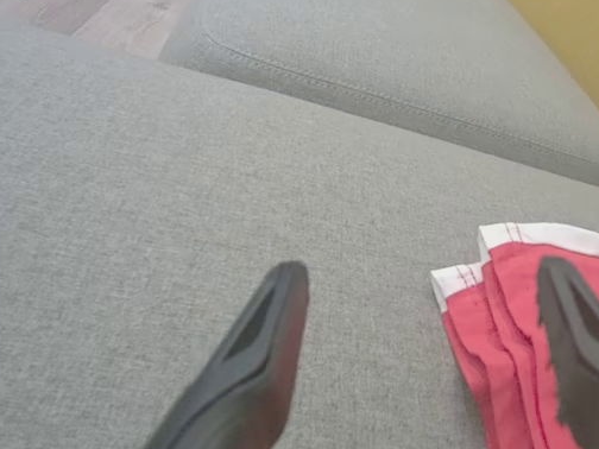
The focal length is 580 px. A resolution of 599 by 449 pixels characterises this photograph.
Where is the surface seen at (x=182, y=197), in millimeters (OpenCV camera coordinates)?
(-53, -13, 291)

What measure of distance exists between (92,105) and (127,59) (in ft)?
0.298

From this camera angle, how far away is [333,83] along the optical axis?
1.914 ft

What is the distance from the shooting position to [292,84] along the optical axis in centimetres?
57.9

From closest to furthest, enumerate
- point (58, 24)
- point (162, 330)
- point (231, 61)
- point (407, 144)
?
1. point (162, 330)
2. point (407, 144)
3. point (231, 61)
4. point (58, 24)

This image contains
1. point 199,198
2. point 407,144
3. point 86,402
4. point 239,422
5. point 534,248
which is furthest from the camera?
point 407,144

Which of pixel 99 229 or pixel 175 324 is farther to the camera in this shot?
pixel 99 229

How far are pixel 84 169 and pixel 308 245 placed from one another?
109 millimetres

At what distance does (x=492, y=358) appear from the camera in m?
0.212

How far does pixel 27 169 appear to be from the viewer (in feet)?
0.932

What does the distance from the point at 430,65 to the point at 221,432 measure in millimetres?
610

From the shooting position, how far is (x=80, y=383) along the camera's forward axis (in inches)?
8.00

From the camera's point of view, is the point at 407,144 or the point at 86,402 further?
the point at 407,144

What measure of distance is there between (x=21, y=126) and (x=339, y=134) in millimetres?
183

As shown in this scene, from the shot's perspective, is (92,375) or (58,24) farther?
(58,24)

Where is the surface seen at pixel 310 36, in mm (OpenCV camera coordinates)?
(13, -195, 612)

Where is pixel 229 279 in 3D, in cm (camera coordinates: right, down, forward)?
(-2.8, 2.3, 25.3)

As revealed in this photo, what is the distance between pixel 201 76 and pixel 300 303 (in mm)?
364

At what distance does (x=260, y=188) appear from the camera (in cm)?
31.2

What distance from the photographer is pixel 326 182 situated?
0.332 meters

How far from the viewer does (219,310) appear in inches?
9.38

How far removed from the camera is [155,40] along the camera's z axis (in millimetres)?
1337

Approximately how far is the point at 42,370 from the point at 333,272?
4.71 inches
